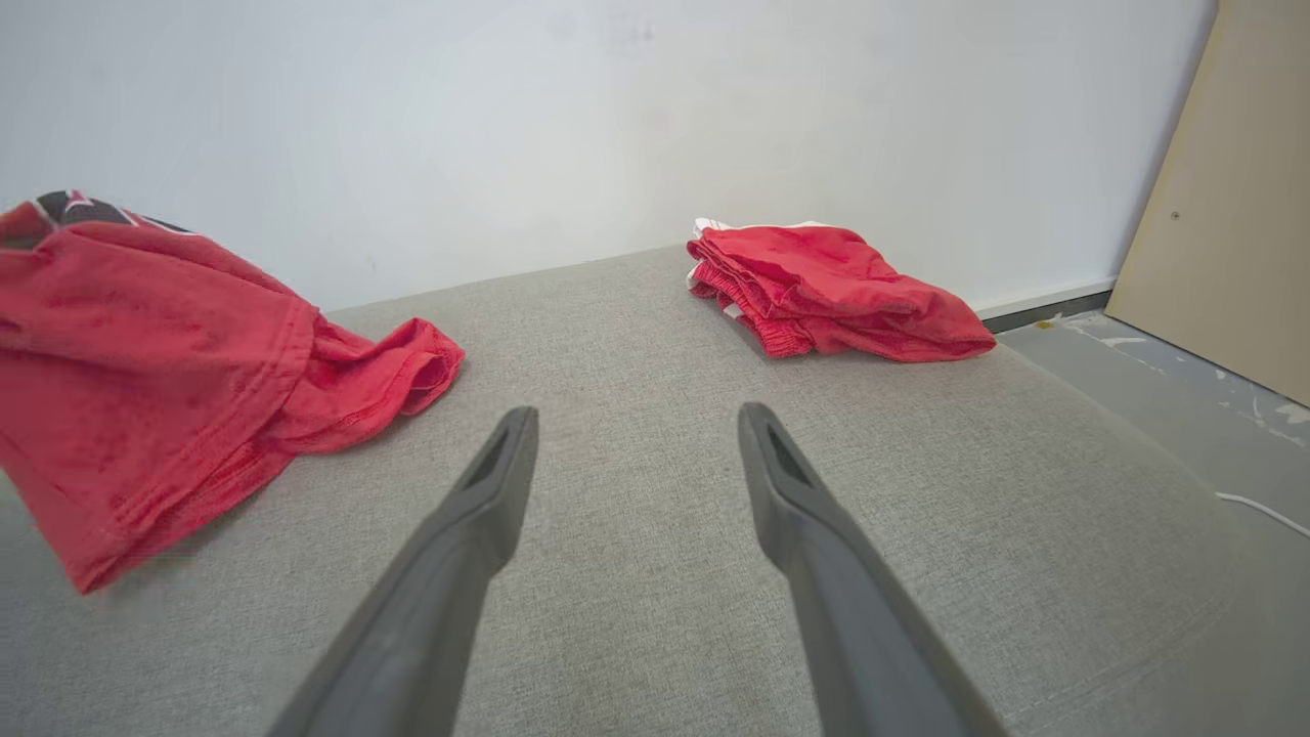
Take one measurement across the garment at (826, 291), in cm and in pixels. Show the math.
Actual size ≈ 18.5 cm
Edges: (687, 286), (954, 296)
Apparent size = √((954 - 687)² + (296 - 286)²) = 267 px
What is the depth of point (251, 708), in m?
0.175
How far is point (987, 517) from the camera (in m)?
0.224
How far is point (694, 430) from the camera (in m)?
0.271
